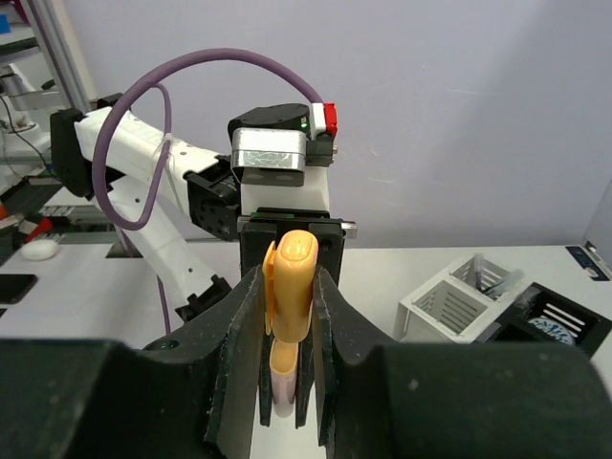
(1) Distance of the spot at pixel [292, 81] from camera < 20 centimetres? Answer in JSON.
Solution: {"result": false}
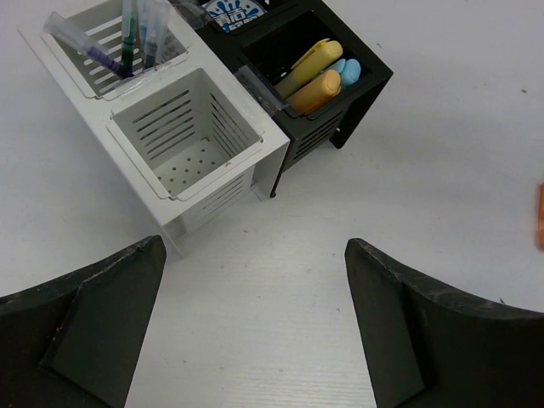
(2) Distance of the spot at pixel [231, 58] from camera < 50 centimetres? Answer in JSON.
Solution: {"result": true}
